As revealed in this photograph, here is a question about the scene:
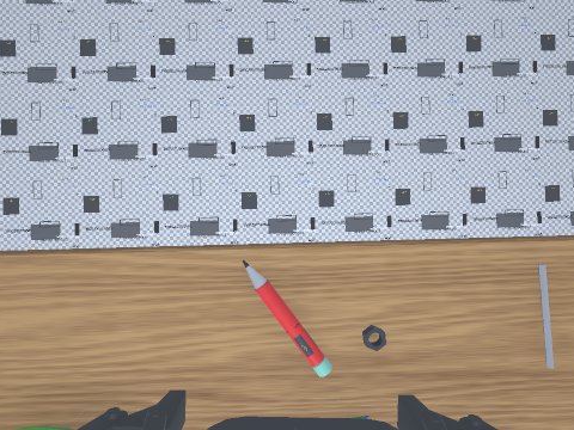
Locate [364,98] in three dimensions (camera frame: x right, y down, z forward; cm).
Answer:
(22.9, -34.3, 98.8)

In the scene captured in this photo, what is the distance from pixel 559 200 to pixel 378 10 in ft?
2.560

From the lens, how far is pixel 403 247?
272mm

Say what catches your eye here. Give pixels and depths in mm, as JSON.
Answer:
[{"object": "nut", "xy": [378, 343], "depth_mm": 266}, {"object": "marker", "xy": [289, 323], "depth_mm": 256}]

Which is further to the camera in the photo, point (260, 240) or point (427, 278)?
point (260, 240)

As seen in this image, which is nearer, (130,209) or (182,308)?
(182,308)

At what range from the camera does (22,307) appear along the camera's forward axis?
0.858ft

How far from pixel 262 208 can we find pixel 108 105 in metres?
0.533

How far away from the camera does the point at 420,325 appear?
272 millimetres

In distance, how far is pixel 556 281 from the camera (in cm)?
27.6

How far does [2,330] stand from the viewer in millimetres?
261

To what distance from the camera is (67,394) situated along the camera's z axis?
262 millimetres

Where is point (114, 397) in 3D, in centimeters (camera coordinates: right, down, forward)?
(-13.6, 14.4, 26.4)

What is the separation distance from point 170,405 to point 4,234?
1.119 m

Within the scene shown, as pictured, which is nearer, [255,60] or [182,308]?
[182,308]

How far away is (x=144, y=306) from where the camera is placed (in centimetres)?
26.5

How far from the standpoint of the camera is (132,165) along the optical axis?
96.4 cm

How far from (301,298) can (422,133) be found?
87.9 centimetres
